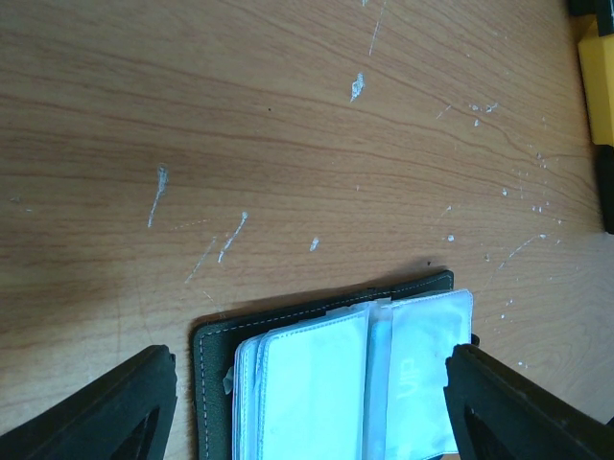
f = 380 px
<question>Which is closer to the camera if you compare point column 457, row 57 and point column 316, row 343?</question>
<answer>point column 316, row 343</answer>
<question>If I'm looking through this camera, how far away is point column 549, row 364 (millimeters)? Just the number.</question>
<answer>348</answer>
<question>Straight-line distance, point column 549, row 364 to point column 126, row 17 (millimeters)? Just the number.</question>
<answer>415</answer>
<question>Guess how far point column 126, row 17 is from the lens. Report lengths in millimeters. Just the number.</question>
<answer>107</answer>
